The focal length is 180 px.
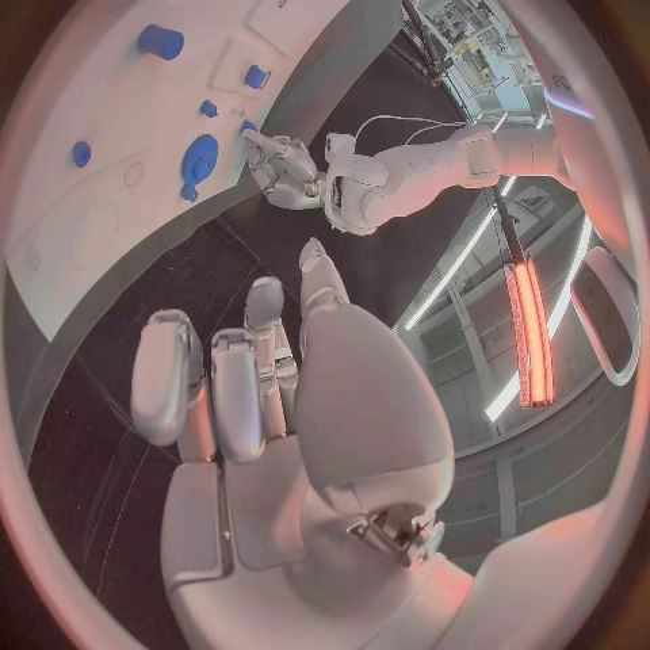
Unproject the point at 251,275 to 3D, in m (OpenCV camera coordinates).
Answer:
(-0.334, -0.192, 0.849)

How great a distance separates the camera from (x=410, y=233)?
3.696 feet

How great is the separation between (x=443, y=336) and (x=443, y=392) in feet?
2.475

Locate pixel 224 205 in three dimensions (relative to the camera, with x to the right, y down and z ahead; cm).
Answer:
(-21.9, -22.1, 35.4)

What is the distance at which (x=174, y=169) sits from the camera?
0.151 m

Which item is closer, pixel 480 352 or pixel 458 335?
pixel 480 352

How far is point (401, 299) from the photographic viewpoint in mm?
1322

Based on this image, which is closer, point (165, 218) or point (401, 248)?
point (165, 218)

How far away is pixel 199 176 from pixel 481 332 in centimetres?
320.9

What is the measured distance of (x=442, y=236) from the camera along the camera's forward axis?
1153 millimetres

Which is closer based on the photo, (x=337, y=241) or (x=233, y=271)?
(x=233, y=271)

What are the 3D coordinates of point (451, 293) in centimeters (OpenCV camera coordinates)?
(211.2, -40.0, 245.5)

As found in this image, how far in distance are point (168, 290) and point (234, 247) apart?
1.161 ft

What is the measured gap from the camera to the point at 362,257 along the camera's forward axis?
1160 mm

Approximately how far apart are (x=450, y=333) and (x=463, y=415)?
1.092 meters

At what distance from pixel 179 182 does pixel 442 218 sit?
5.001ft

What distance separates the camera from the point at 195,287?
0.653 meters

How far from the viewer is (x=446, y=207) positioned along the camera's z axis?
42.17 inches

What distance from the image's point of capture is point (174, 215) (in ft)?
0.678

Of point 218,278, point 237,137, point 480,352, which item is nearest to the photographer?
point 237,137

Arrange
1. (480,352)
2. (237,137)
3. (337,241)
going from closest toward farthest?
(237,137) → (337,241) → (480,352)

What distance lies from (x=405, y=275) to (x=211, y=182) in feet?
4.251

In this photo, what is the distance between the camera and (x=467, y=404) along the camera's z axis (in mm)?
1986
